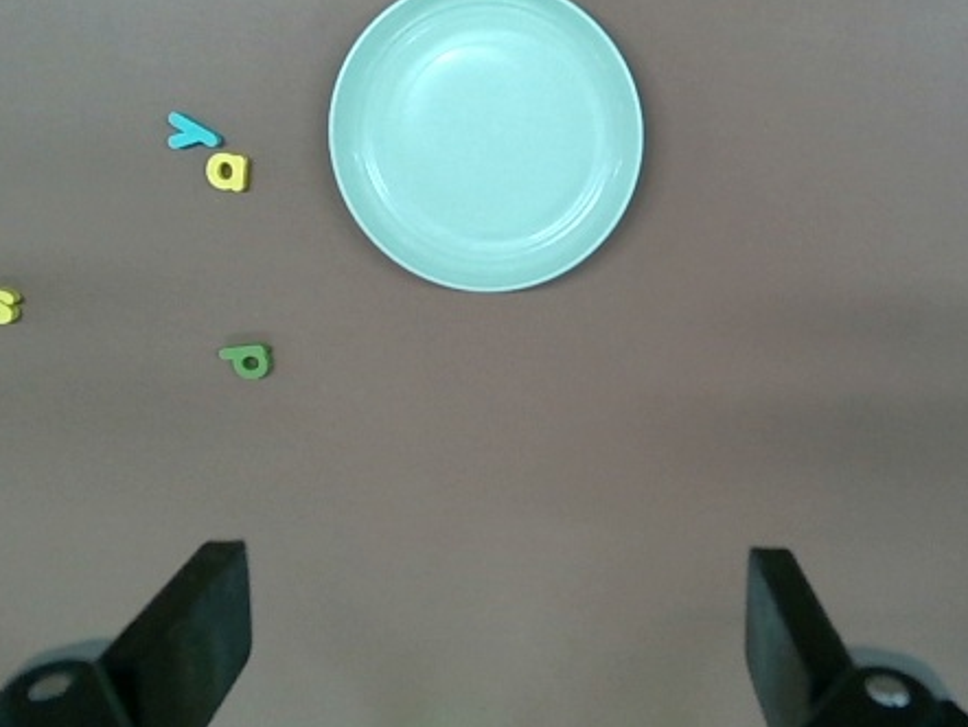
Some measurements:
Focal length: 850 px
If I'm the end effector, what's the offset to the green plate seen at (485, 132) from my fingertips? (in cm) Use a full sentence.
Reaching the green plate seen at (485, 132) means the fingers travel 3.6 centimetres left, 9.5 centimetres up and 40.7 centimetres forward.

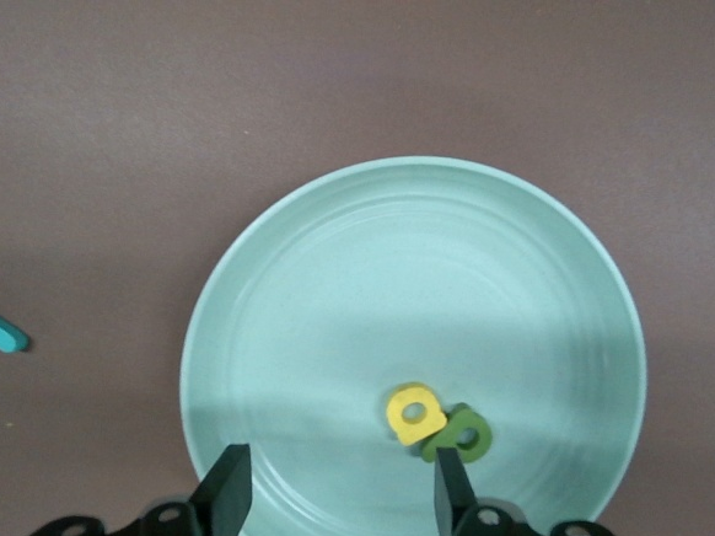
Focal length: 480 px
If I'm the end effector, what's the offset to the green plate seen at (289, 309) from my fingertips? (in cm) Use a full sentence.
Reaching the green plate seen at (289, 309) means the fingers travel 2.8 centimetres left, 4.8 centimetres up and 5.6 centimetres forward.

